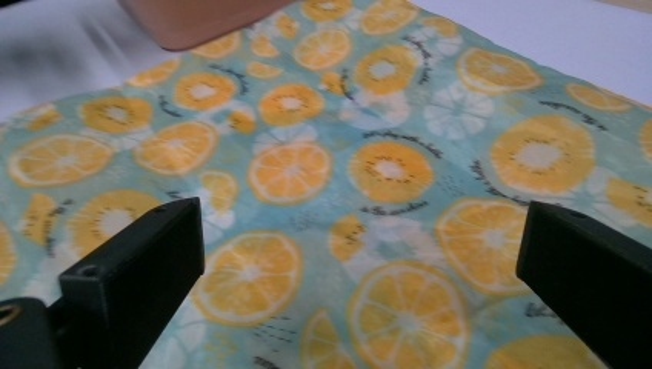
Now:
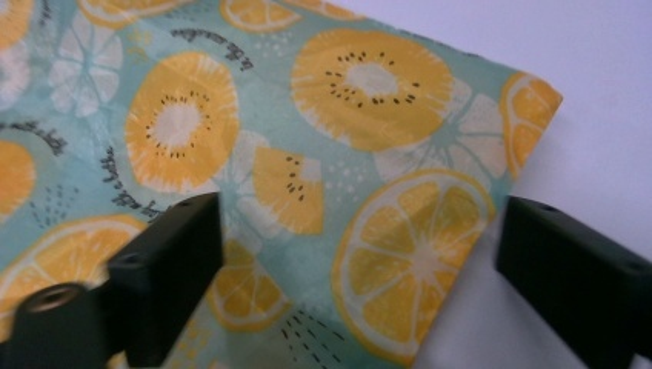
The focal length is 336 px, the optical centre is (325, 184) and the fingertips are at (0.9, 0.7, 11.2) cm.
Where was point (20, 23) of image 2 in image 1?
[402, 81]
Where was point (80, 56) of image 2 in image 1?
[452, 106]
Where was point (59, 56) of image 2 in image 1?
[431, 103]
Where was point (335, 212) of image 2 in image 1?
out of view
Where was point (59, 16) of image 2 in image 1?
[435, 81]
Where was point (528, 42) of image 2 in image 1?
out of view
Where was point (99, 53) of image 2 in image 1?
[470, 106]
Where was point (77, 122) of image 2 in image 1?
[448, 142]
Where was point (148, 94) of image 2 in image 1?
[513, 135]
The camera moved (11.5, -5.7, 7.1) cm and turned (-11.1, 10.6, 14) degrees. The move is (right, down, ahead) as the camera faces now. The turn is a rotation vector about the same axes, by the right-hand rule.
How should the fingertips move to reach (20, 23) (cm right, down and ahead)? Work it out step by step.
Match in image 1: (402, 81)
Lens distortion: small
With the camera's turn undone = (402, 81) rotated by (11.1, -10.6, -14) degrees = (306, -2)
Shift in x = 306 - 20 = 286 px
Pixels from centre = 306 - 325 = -19 px
Depth = (focal length * move right - pixels from centre * move ahead) / shift = (336 * 11.5 - (-19) * 7.1) / 286 = (3864 - (-134.9)) / 286 = 3998.9 / 286 = 14.0 cm
Right of the camera = (x - centre x) * depth / focal length = (20 - 325) * 14.0 / 336 = -12.7 cm
Down from the camera = (y - centre y) * depth / focal length = (23 - 184) * 14.0 / 336 = -6.7 cm
Offset = (right, down, depth) - fingertips = (-12.7, -6.7, 14.0) - (0.9, 0.7, 11.2) = (-13.6, -7.4, 2.8) cm
Between the fingers? no
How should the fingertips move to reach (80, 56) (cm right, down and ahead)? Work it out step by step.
Match in image 1: (452, 106)
Lens distortion: small
With the camera's turn undone = (452, 106) rotated by (11.1, -10.6, -14) degrees = (361, 17)
Shift in x = 361 - 80 = 281 px
Pixels from centre = 361 - 325 = 36 px
Depth = (focal length * move right - pixels from centre * move ahead) / shift = (336 * 11.5 - 36 * 7.1) / 281 = (3864 - 255.6) / 281 = 3608.4 / 281 = 12.8 cm
Right of the camera = (x - centre x) * depth / focal length = (80 - 325) * 12.8 / 336 = -9.3 cm
Down from the camera = (y - centre y) * depth / focal length = (56 - 184) * 12.8 / 336 = -4.9 cm
Offset = (right, down, depth) - fingertips = (-9.3, -4.9, 12.8) - (0.9, 0.7, 11.2) = (-10.2, -5.6, 1.6) cm
Between the fingers? no
